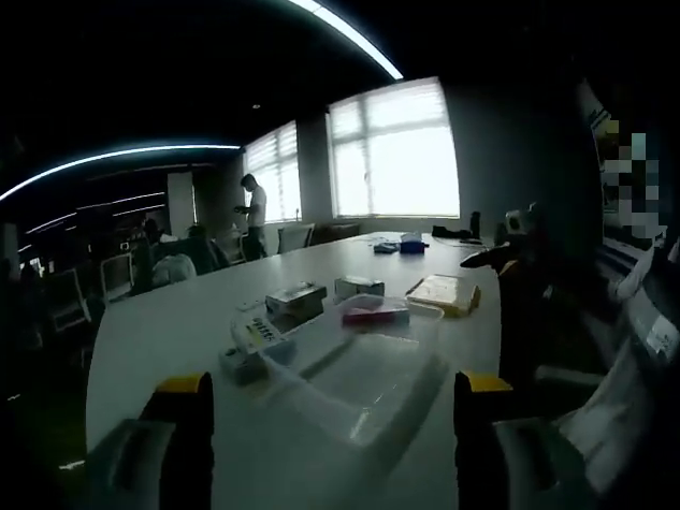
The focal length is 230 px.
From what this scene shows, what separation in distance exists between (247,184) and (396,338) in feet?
11.678

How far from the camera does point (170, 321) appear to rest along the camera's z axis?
1.561 feet

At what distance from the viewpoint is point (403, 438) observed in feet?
0.578

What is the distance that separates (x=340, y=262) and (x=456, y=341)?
736 millimetres

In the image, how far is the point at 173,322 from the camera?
470mm

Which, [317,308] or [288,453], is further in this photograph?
[317,308]

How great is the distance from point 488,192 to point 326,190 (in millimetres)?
2239

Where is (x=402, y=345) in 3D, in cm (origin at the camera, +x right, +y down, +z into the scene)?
(10.8, 15.4, 36.2)

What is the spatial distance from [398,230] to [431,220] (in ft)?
1.486

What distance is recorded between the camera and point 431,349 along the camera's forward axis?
0.338 meters

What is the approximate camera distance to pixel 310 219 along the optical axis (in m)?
3.644

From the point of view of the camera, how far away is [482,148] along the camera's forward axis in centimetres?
189.9

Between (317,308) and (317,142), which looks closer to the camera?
(317,308)

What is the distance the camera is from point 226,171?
5072 mm

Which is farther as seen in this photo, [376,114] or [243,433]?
[376,114]

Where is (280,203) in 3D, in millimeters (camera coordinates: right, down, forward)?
(-1092, -967, 4080)

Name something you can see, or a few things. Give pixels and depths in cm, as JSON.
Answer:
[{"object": "medicine boxes", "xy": [295, 297], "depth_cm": 46.3}, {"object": "white table", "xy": [159, 331], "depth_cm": 41.9}]

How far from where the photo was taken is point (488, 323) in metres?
0.387
